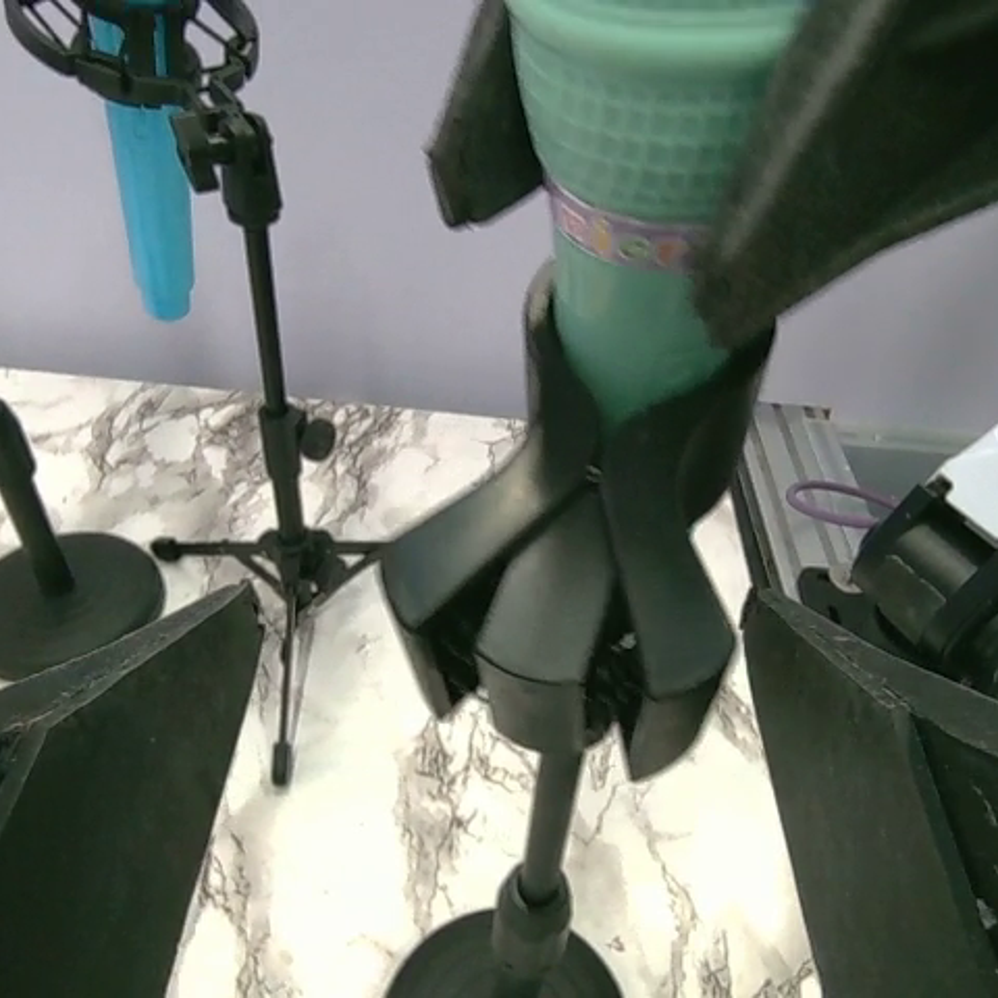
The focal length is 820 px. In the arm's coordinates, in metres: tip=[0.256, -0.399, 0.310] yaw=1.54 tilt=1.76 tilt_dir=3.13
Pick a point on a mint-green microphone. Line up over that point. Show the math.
Mint-green microphone: at (641, 92)
Where the gripper would land: (498, 611)
Error right in the image ≈ 0.012 m
Error up in the image ≈ -0.001 m
Image right, in the arm's axes = (cos(yaw), sin(yaw)) = (cos(1.54), sin(1.54)) = (0.031, 1.000)
Image up, in the arm's axes = (-sin(yaw), cos(yaw)) = (-1.000, 0.031)
Move = error right · image right + error up · image up = 0.012 · (0.031, 1.000) + (-0.001) · (-1.000, 0.031) = (0.001, 0.012) m
New position = tip + move = (0.256, -0.399) + (0.001, 0.012) = (0.257, -0.387) m
Distance to move = √(0.001² + 0.012²) = 0.012 m
Lined up to begin with (within 0.02 m)? 0.012 < 0.02, so yes
